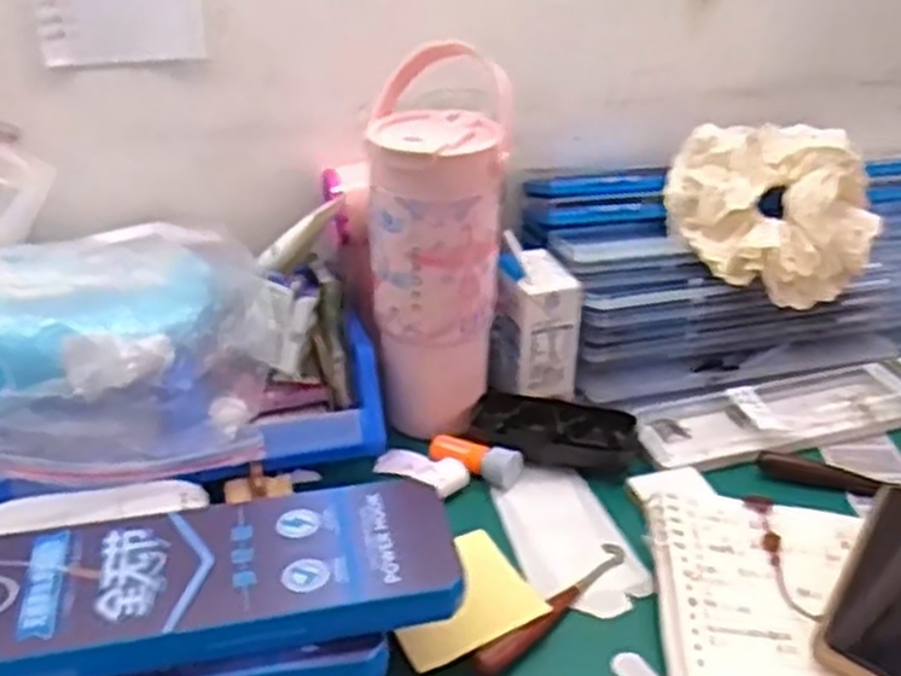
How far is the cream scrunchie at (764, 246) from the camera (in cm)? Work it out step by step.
Edges: (666, 220), (882, 220)
Actual span ≈ 15.7 cm
Span in the image = 882 - 666 = 216 px
Focal length ≈ 950 px
Depth = focal length × actual span / span in the image = 950 × 15.7 / 216 = 69.1 cm
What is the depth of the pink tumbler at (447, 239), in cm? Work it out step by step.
Edges: (439, 40), (437, 433)
Actual span ≈ 26.4 cm
Span in the image = √((439 - 437)² + (433 - 40)²) = 393 px
Depth = focal length × actual span / span in the image = 950 × 26.4 / 393 = 63.8 cm
